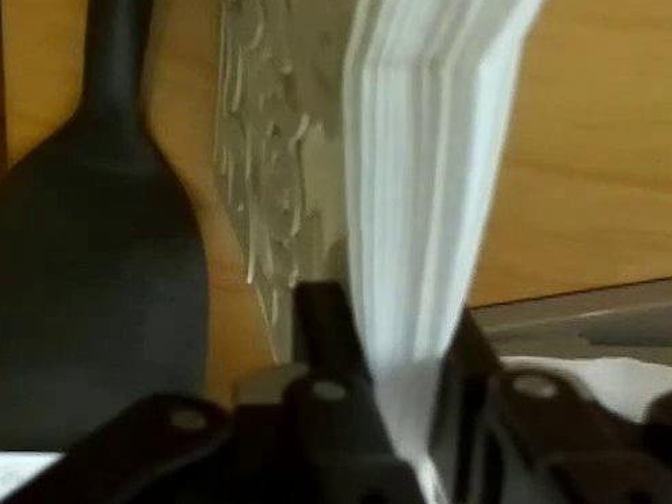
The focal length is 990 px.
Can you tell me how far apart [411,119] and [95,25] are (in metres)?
0.189

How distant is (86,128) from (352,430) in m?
0.214

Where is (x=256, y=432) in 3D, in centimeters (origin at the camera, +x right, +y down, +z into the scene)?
(-1.0, 2.3, 12.8)

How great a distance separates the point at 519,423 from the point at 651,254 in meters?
0.254

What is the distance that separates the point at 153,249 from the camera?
323 mm

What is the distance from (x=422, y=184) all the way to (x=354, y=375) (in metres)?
0.027

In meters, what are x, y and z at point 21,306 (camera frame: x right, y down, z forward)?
(-0.103, 0.018, 0.315)

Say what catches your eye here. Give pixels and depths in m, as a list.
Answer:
- book [427, 58]: 0.124 m
- dark spatula [72, 289]: 0.318 m

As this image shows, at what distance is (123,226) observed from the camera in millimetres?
320

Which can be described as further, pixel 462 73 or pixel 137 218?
pixel 137 218

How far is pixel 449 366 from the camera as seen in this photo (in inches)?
5.70

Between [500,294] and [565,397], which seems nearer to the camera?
[565,397]

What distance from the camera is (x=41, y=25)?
11.68 inches

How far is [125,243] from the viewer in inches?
12.61

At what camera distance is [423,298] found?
0.455 feet

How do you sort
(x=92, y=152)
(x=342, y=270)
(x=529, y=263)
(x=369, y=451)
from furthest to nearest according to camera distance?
1. (x=529, y=263)
2. (x=92, y=152)
3. (x=342, y=270)
4. (x=369, y=451)

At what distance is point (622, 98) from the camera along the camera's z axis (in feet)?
1.074

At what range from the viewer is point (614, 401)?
11.75 inches
